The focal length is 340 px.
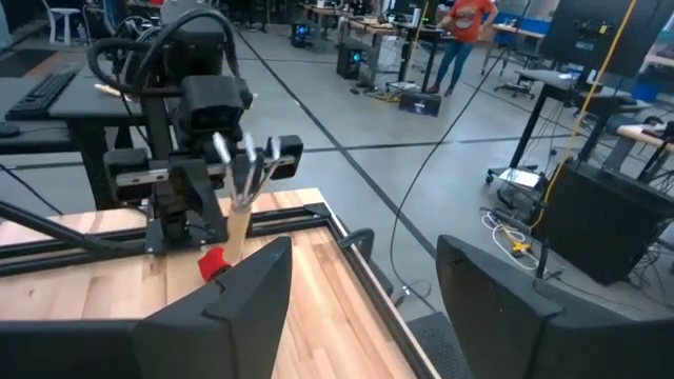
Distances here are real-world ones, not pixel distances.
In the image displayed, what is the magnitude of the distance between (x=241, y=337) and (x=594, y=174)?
2.613m

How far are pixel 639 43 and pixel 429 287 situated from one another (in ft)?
5.986

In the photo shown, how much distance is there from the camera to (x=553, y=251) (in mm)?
2332

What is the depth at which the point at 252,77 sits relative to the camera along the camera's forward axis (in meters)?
5.144

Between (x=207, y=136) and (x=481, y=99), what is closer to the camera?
(x=207, y=136)

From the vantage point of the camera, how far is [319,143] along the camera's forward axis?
135.62 inches

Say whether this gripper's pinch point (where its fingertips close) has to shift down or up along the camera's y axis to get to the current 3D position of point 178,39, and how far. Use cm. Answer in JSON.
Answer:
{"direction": "up", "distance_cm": 15.8}

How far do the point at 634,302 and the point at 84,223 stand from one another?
2706 millimetres

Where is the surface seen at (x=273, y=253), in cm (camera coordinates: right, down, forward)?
(-1.6, 1.6, 8.8)

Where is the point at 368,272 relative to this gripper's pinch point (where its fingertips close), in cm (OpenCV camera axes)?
(6.5, 16.2, 65.4)

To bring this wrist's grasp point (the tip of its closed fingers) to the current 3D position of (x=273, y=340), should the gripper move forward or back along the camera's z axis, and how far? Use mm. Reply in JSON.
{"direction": "back", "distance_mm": 26}

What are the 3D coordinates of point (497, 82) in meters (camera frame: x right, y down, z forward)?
(3.054, -2.037, 6.323)

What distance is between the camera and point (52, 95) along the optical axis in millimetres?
1135

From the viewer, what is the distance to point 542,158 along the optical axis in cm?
361.4

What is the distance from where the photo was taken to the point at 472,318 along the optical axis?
8.4cm

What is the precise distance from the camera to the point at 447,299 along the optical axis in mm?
97

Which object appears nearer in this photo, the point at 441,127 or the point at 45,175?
the point at 45,175

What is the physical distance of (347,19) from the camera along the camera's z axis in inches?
218.52

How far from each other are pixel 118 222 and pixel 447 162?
10.139ft

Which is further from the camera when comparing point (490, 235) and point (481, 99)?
point (481, 99)

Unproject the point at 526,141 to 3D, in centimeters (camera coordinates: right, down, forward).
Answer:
(169.3, -44.2, 298.6)

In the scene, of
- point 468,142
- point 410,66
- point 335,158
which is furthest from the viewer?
point 410,66

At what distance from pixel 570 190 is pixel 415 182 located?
1164 millimetres

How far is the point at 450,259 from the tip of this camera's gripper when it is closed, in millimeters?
26

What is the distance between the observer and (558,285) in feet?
6.732

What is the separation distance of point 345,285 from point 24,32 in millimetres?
5943

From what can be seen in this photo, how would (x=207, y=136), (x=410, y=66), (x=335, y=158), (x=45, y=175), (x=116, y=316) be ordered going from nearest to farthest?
(x=207, y=136)
(x=116, y=316)
(x=45, y=175)
(x=335, y=158)
(x=410, y=66)
